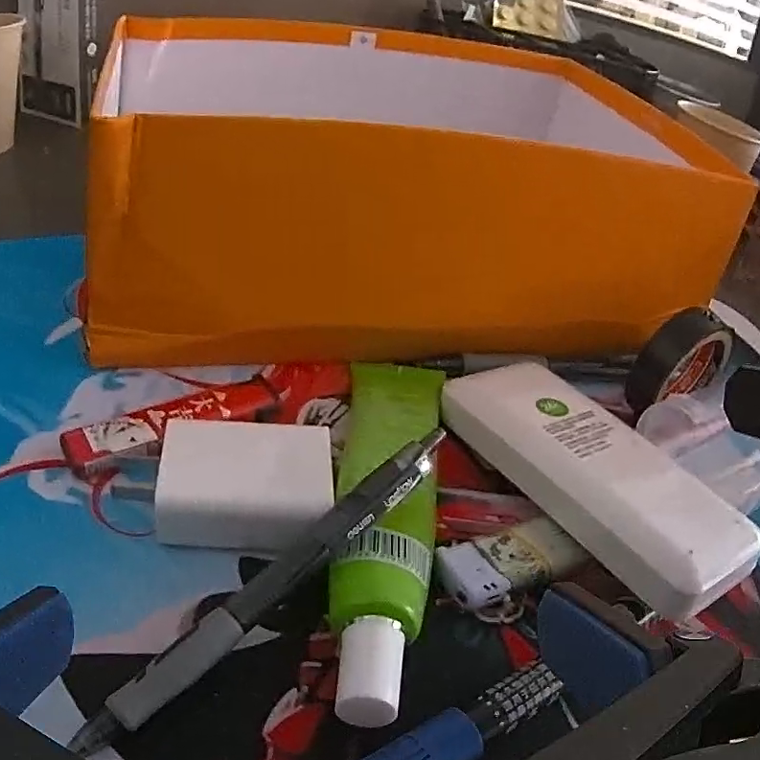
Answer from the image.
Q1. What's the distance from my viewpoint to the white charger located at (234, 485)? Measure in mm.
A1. Approx. 208 mm

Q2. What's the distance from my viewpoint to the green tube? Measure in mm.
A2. Approx. 189 mm

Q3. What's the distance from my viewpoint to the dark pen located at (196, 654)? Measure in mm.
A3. Approx. 172 mm

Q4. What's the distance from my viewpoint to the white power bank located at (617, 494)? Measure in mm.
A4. Approx. 215 mm

